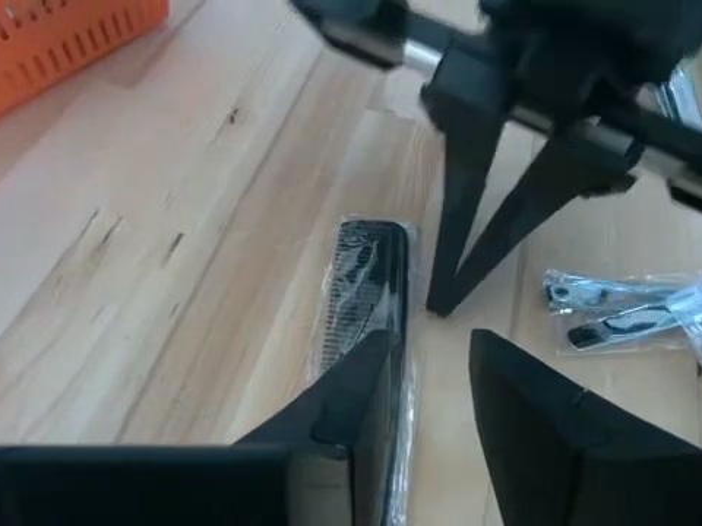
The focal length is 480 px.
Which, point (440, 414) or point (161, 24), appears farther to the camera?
point (161, 24)

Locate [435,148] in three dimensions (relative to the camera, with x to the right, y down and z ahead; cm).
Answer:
(4.2, -5.7, 23.4)

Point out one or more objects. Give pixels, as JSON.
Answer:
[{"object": "clear wrapper", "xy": [360, 285]}]

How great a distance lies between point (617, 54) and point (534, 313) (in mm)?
98

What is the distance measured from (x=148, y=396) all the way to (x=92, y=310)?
4.2 cm

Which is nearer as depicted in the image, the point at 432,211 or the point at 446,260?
the point at 446,260

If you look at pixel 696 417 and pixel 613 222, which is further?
pixel 613 222

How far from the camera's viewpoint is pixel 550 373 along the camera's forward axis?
0.078 meters

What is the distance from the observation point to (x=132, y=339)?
17.8cm

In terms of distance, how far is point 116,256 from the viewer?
19.6 cm

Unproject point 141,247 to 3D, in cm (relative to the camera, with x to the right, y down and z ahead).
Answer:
(-8.4, -0.6, 19.9)

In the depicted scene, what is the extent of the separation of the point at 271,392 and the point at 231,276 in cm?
5.0

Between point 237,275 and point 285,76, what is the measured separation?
123 millimetres

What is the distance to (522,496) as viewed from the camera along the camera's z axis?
0.239ft

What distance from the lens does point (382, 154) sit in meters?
0.230

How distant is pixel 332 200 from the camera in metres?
0.214

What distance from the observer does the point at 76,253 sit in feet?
0.645

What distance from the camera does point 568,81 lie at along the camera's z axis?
0.449 ft
